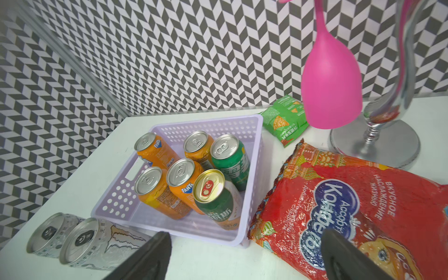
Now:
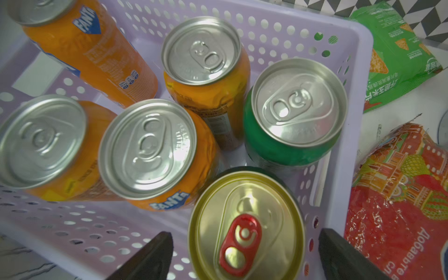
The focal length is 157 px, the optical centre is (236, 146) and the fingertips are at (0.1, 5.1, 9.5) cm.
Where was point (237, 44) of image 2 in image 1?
[206, 136]
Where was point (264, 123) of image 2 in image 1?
[215, 156]
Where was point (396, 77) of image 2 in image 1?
[294, 125]
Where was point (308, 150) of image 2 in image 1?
[229, 159]
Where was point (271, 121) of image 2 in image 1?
[217, 154]
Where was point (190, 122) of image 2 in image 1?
[192, 162]
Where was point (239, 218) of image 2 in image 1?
[206, 182]
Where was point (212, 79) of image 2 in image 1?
[199, 148]
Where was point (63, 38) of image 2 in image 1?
[149, 151]
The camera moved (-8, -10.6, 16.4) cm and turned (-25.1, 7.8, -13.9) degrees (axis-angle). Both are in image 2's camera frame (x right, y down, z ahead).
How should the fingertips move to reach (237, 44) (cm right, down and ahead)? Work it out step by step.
Match in image 1: (206, 136)
Lens distortion: small
With the camera's turn undone = (206, 136) rotated by (25.1, -7.8, 13.9) degrees = (190, 47)
Disparity in x = 190 - 237 = -47 px
Pixels from centre = 190 - 236 = -46 px
Depth = (focal length · move right - pixels from centre · move ahead) / disparity = (157 · (-8) - (-46) · 16.4) / (-47) = (-1256 - (-754.4)) / (-47) = -501.6 / (-47) = 10.7 cm
Right of the camera ≈ 0.1 cm
Down from the camera ≈ -6.5 cm
Offset = (right, down, depth) - fingertips = (0.1, -6.5, 10.7) - (0.1, 5.1, 9.5) = (0.0, -11.6, 1.2) cm
Between the fingers? no
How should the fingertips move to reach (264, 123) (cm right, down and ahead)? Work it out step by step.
Match in image 1: (215, 156)
Lens distortion: small
With the camera's turn undone = (215, 156) rotated by (25.1, -7.8, 13.9) degrees = (197, 75)
Disparity in x = 197 - 264 = -67 px
Pixels from centre = 197 - 236 = -39 px
Depth = (focal length · move right - pixels from centre · move ahead) / disparity = (157 · (-8) - (-39) · 16.4) / (-67) = (-1256 - (-639.6)) / (-67) = -616.4 / (-67) = 9.2 cm
Right of the camera = (x - centre x) · depth / focal length = (264 - 236) · 9.2 / 157 = 1.6 cm
Down from the camera = (y - centre y) · depth / focal length = (123 - 146) · 9.2 / 157 = -1.3 cm
Offset = (right, down, depth) - fingertips = (1.6, -1.3, 9.2) - (0.1, 5.1, 9.5) = (1.5, -6.4, -0.3) cm
Between the fingers? no
